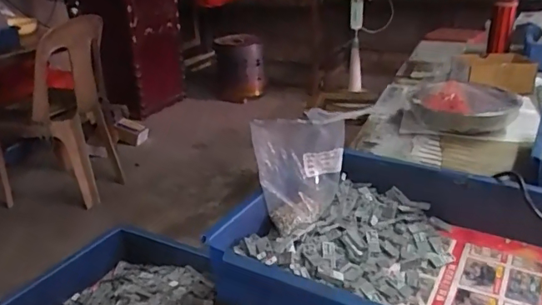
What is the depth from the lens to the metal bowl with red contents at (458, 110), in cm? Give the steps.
Edge pixels: (409, 102), (518, 113)
Actual span across the line of sight ≈ 21.4 cm
Span in the image = √((518 − 409)² + (113 − 102)²) = 110 px
Focal length ≈ 490 px
Distance = focal length × actual span / span in the image = 490 × 21.4 / 110 = 95.3 cm
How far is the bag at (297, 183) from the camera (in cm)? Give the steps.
Edge pixels: (285, 118), (285, 235)
Actual span across the line of sight ≈ 13.5 cm
Span in the image = 235 − 118 = 117 px
Distance = focal length × actual span / span in the image = 490 × 13.5 / 117 = 56.5 cm
